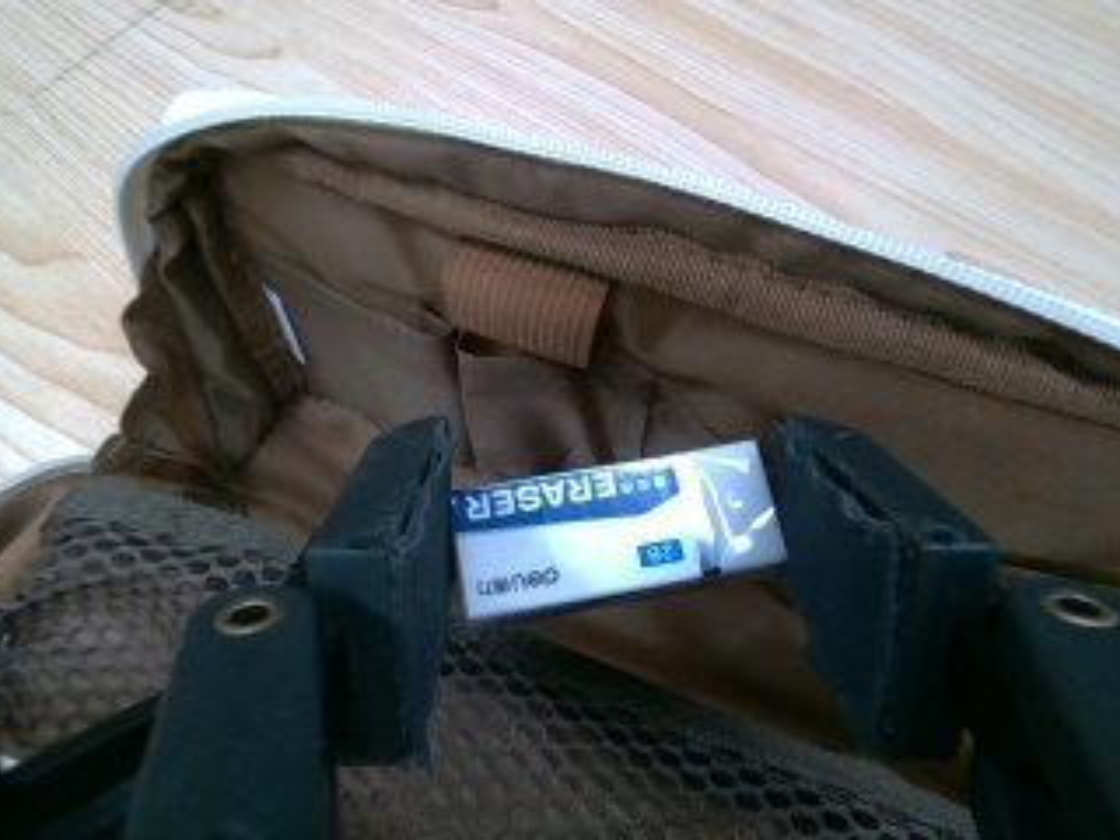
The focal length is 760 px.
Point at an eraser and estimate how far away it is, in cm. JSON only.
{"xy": [614, 526], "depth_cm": 8.7}
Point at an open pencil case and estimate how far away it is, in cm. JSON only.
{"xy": [859, 323], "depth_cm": 10.0}
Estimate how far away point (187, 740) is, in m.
0.053
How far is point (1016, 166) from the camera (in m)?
0.228
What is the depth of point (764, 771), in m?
0.113
